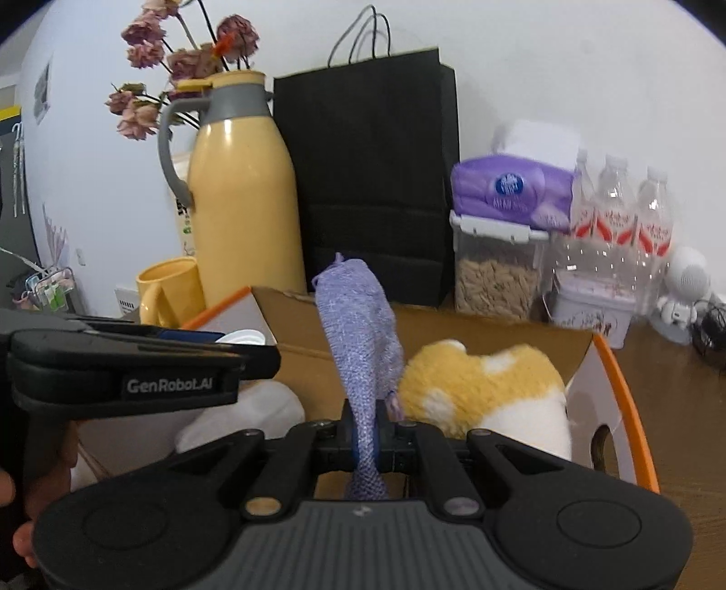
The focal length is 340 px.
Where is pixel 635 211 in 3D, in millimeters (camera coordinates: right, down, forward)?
(359, -155, 320)

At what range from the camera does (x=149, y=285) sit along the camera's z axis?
35.9cm

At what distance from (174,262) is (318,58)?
406 mm

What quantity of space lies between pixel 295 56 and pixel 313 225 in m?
0.33

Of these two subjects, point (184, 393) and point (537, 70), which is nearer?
point (184, 393)

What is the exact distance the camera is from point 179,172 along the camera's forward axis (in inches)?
16.99

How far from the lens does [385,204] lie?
40.0cm

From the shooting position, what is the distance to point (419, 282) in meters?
0.42

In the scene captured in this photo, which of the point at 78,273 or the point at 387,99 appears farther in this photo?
the point at 78,273

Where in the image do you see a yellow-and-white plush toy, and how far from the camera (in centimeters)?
[490, 390], 17.2 centimeters

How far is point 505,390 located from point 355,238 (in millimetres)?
322

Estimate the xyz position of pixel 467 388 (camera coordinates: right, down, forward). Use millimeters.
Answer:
(56, 32, 176)

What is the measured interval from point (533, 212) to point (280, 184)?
0.900 ft

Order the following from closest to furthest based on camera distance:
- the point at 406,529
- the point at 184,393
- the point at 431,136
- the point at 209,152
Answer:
the point at 406,529, the point at 184,393, the point at 209,152, the point at 431,136

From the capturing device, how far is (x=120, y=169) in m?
0.77

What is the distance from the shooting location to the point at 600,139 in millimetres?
323

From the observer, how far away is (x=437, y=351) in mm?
197

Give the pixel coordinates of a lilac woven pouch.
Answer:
[359,327]

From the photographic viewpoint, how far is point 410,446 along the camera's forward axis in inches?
3.76
